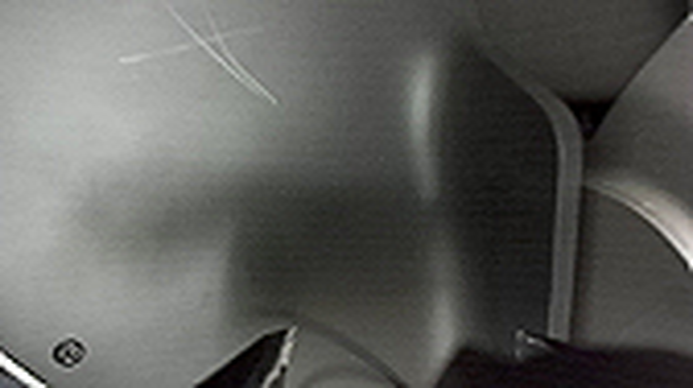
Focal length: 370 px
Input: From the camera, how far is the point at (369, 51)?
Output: 0.152 meters, roughly.
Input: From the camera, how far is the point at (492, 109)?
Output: 0.145 meters, roughly.
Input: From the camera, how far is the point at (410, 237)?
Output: 0.161 meters, roughly.
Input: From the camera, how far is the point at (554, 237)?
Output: 0.133 meters, roughly.
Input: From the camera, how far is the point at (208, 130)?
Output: 0.137 meters, roughly.
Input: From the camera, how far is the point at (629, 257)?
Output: 0.125 meters, roughly.
